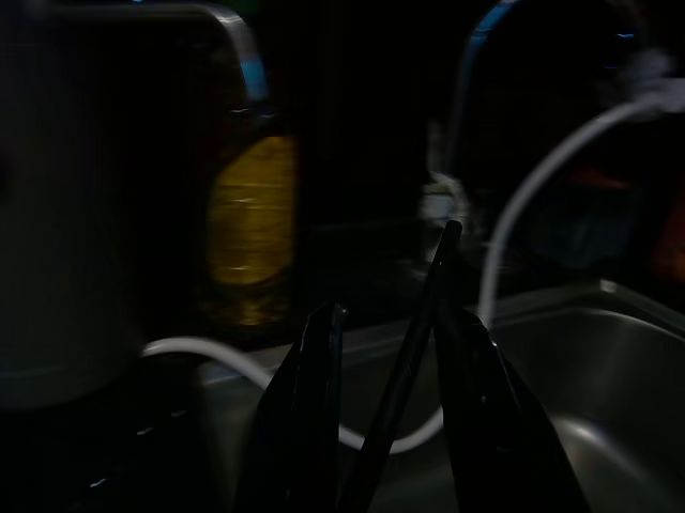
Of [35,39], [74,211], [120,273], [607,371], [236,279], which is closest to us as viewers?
[35,39]

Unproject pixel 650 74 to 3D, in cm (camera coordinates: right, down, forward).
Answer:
(25.8, -15.2, 36.5)

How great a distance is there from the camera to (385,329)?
41.0 cm

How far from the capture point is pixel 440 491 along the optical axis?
0.46m

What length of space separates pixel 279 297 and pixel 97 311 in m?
0.15

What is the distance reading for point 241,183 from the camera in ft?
1.11

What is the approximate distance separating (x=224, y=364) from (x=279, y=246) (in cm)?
10.6

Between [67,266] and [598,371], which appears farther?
[598,371]

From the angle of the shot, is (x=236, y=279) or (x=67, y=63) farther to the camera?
(x=236, y=279)

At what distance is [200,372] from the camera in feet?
1.10

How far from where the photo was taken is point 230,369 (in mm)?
340

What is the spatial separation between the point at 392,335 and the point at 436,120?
8.50 inches

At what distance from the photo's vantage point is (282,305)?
38.8 cm

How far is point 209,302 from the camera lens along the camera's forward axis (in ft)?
1.19

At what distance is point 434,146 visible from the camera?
17.02 inches

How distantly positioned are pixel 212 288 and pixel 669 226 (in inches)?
21.22

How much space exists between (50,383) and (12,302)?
5.8 centimetres

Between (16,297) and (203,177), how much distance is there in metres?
0.14

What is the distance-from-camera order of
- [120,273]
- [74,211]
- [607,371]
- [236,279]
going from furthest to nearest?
[607,371]
[236,279]
[120,273]
[74,211]

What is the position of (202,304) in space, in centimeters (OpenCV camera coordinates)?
(-12.1, 4.3, 36.4)

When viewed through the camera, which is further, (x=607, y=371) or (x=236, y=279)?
(x=607, y=371)

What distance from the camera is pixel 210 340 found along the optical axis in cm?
35.0

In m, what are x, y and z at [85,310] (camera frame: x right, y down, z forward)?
(-0.156, 0.035, 0.256)
